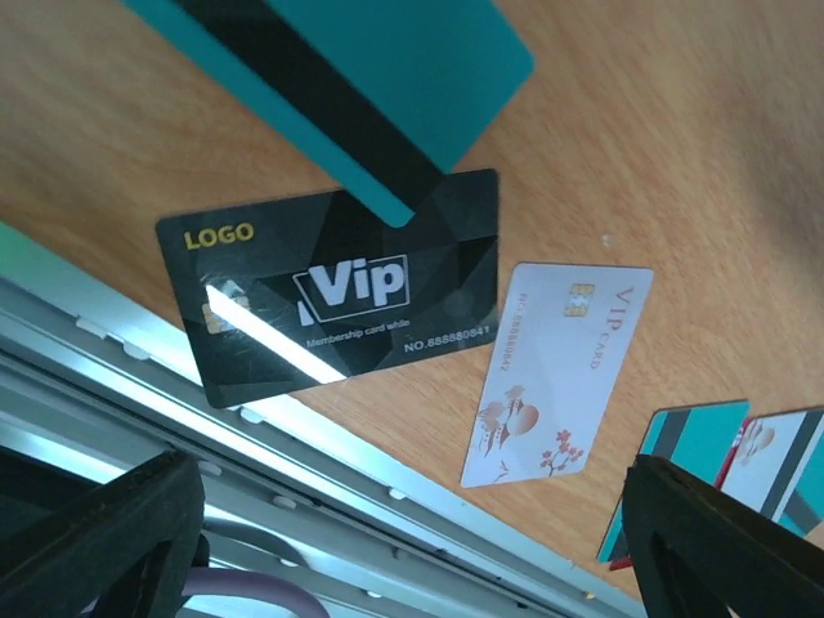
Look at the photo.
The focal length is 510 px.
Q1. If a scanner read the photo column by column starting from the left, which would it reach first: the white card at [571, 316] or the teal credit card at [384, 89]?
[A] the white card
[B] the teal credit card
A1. B

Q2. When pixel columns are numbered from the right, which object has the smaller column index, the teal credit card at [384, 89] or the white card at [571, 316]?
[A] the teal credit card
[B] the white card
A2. B

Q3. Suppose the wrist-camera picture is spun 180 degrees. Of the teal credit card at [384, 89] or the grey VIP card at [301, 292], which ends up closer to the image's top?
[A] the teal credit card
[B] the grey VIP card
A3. B

